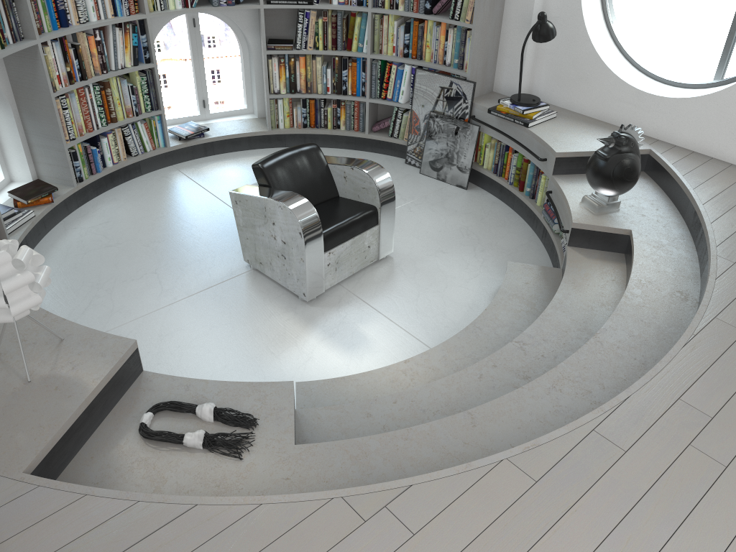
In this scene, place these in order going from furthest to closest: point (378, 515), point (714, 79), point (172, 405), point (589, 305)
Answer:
point (714, 79), point (589, 305), point (172, 405), point (378, 515)

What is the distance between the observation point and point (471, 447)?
2452 millimetres

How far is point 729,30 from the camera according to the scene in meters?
18.8

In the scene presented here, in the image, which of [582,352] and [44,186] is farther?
[44,186]

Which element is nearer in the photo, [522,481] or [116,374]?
[522,481]

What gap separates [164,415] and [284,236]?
1.55 meters

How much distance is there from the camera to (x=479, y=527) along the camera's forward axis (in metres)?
1.98

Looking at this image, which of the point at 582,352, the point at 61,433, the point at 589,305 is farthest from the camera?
the point at 589,305

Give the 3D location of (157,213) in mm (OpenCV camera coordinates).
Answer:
(-1628, -339, 4934)

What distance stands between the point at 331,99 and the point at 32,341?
4064 millimetres

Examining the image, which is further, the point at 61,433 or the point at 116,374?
the point at 116,374

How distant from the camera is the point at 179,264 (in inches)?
171

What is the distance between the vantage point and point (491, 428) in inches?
99.8

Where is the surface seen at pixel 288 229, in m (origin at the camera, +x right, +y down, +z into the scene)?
(-0.48, -0.16, 3.81)

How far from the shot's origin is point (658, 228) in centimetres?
388

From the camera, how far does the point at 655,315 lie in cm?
317

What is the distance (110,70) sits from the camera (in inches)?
195

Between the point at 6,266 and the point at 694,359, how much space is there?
270 centimetres

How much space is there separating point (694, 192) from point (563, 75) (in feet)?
5.13

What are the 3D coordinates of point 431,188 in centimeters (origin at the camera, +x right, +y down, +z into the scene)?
(54, -58, 539)

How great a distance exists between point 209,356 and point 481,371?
1540 mm

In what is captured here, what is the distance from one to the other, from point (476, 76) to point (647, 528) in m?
3.92

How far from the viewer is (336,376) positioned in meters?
3.49
